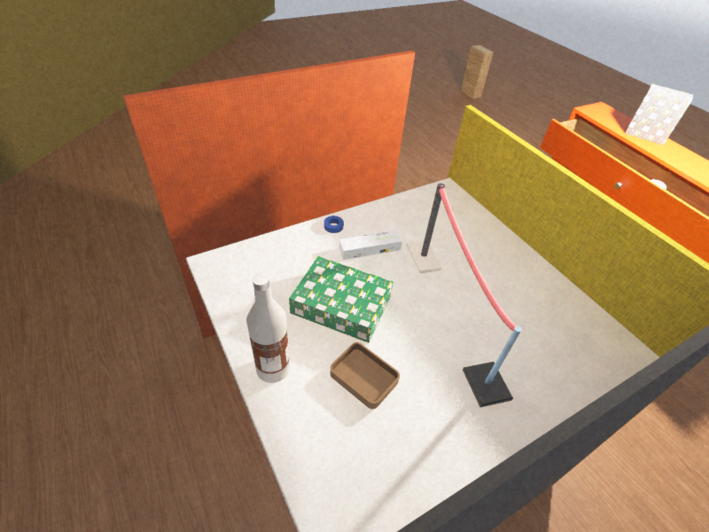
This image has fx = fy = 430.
> From the camera, how far is the point at (478, 399)? Answer in a sentence.
In camera coordinates, the point at (478, 399) has a depth of 0.943m.
> How far is the box seen at (370, 245) from me, looking through this camera? Answer in a sentence.
The scene depth at the box seen at (370, 245) is 1.224m.
> What's the distance from my viewpoint to the tray seen at (364, 375)? Answer in a sentence.
Along the camera's viewing axis, the tray seen at (364, 375) is 0.975m out.
> Say the depth of the point at (518, 378). Answer in a sentence.
From the lens, the point at (518, 378) is about 0.999m away.
> What depth would a depth sensor at the camera report for the point at (343, 324)? Answer in a sentence.
Looking through the camera, the point at (343, 324) is about 1.026m away.
> Estimate the camera's range to the point at (500, 377). Answer in a sentence.
The camera is separated from the point at (500, 377) by 0.980m.
> Give me the depth of the point at (689, 203). Answer in a sentence.
The distance between the lens and the point at (689, 203) is 1.697m.
